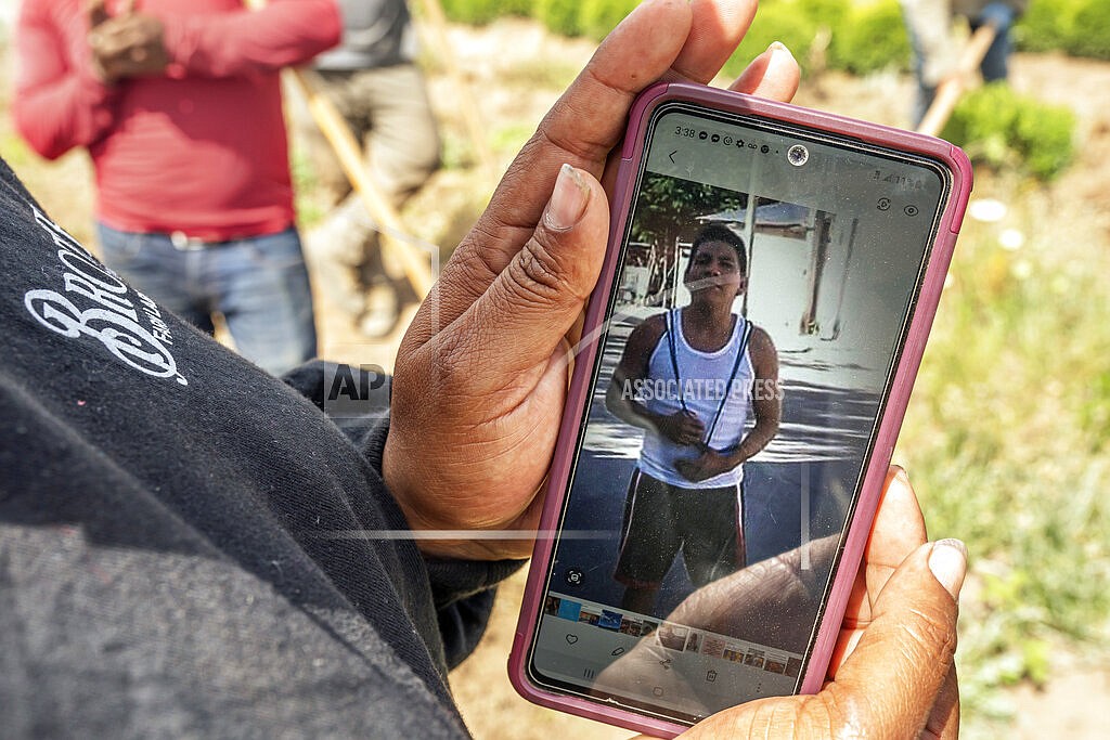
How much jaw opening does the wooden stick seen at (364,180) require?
0.04 meters
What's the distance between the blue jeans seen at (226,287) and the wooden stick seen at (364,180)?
0.50 meters
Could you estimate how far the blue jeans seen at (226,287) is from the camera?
2.65 meters
